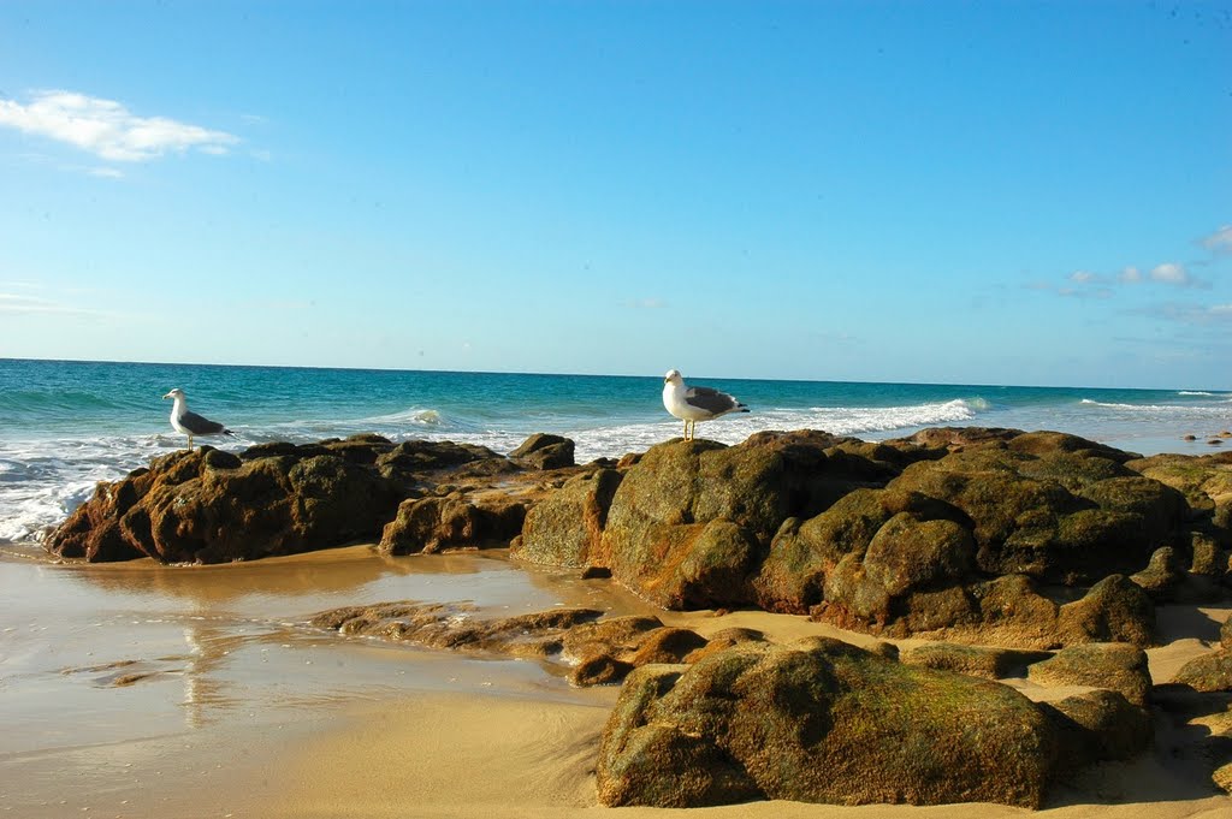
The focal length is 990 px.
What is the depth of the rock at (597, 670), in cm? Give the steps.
Opposite edges: (568, 676), (632, 666)
True size ≈ 39.9 cm
Apparent size = √((632 - 568)² + (676 - 666)²) = 65 px
Depth = focal length × true size / apparent size = 990 × 39.9 / 65 = 607.7 cm
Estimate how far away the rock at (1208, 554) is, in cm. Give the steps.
Opposite edges: (1201, 533), (1201, 575)
True size ≈ 30.0 cm
Apparent size = 575 - 533 = 42 px
Depth = focal length × true size / apparent size = 990 × 30.0 / 42 = 707.1 cm
